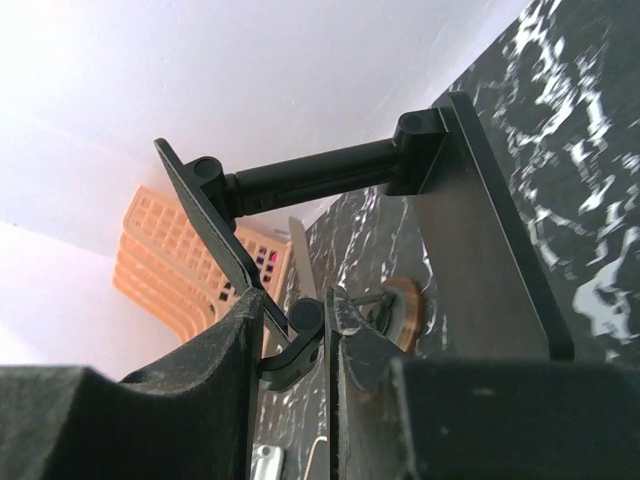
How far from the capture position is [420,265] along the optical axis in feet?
1.258

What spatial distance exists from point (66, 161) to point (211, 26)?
0.417m

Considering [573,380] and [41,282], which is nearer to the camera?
[573,380]

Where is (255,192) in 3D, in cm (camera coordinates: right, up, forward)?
(-2.6, 1.9, 17.7)

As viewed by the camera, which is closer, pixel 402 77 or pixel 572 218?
pixel 572 218

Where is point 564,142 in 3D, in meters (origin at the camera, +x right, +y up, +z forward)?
(0.160, 0.064, 0.283)

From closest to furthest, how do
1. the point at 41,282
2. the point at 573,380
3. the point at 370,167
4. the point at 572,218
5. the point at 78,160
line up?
the point at 573,380 → the point at 370,167 → the point at 572,218 → the point at 78,160 → the point at 41,282

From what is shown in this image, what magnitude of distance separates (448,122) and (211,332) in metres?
0.133

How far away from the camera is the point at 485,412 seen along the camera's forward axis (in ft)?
0.105

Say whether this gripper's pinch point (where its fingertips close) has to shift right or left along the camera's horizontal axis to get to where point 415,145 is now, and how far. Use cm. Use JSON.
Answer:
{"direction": "right", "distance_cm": 5.0}

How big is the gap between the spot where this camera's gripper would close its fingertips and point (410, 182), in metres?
0.090

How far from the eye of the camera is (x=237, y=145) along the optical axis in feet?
2.079

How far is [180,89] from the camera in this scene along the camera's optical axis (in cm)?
56.7

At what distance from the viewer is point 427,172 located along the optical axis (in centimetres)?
20.4

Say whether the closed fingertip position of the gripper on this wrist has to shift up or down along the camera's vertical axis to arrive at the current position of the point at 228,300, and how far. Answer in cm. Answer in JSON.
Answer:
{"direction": "down", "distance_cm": 7.8}

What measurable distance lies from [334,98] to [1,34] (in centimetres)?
43.1

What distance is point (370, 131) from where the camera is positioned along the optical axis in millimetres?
561

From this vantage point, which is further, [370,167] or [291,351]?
[370,167]

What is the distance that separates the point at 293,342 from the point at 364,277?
34.2 centimetres

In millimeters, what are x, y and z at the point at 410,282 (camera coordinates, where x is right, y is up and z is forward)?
(79, -37, 377)

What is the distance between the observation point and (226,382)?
8.1 cm

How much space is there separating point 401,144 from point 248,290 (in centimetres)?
9.7

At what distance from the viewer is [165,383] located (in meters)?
0.066

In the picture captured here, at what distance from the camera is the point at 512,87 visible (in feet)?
1.176

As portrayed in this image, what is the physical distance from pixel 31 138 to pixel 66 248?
0.335 meters

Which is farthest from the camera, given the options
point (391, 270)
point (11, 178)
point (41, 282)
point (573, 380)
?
point (41, 282)

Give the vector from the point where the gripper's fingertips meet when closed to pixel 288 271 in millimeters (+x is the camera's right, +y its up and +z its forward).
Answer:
(-45, -35, 593)
